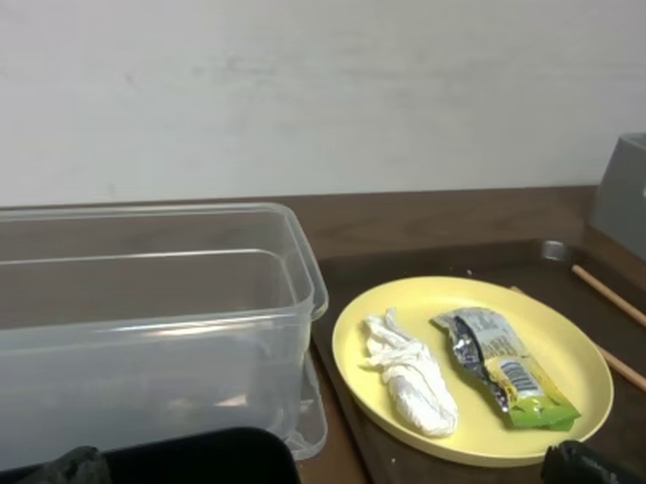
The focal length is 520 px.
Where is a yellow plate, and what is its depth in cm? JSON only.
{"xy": [485, 444], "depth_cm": 30.6}
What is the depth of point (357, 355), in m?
0.37
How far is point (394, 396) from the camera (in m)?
0.32
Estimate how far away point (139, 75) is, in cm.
51.5
